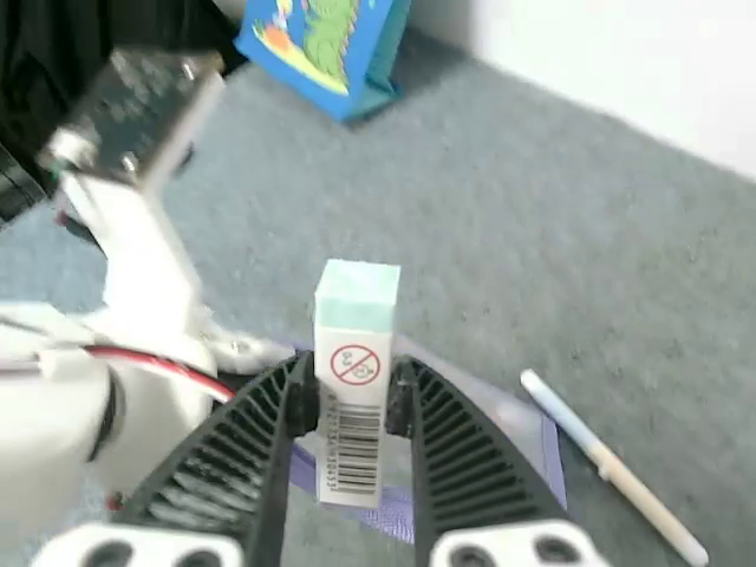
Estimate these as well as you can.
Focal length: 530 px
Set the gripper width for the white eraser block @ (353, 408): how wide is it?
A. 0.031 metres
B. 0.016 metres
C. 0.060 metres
B. 0.016 metres
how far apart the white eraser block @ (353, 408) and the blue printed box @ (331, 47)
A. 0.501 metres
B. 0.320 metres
A. 0.501 metres
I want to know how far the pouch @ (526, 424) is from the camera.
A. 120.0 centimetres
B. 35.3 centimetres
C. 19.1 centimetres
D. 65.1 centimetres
B. 35.3 centimetres
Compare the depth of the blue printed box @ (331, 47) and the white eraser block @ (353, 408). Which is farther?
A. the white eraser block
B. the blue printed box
B. the blue printed box
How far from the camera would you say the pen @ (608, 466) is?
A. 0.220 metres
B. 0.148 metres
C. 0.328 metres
C. 0.328 metres
